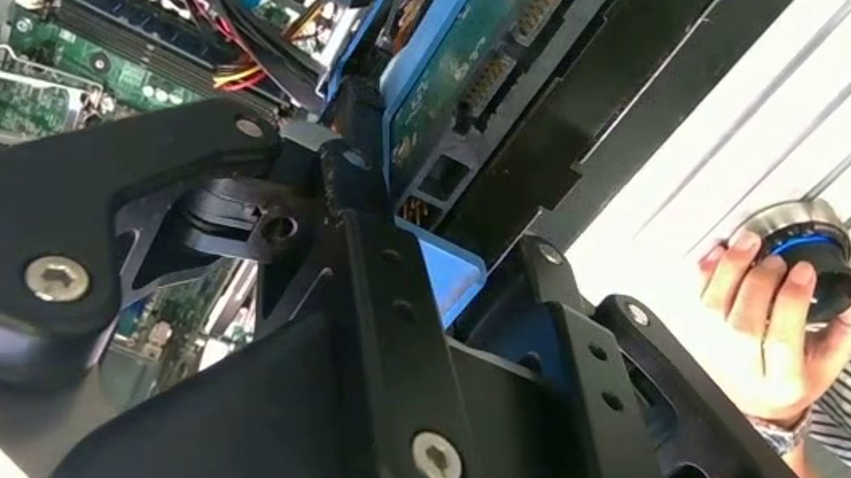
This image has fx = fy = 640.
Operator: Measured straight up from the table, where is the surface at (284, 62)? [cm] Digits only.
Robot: 8.2
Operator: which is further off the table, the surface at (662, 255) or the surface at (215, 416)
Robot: surface at (215, 416)
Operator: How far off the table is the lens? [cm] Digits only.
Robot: 34.9
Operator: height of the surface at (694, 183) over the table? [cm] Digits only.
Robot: 0.0
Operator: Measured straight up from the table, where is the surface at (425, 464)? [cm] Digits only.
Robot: 31.1
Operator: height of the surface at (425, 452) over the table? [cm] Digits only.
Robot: 31.0
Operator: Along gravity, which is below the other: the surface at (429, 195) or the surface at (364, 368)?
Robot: surface at (429, 195)
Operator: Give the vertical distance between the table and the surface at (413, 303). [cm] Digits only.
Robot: 28.7
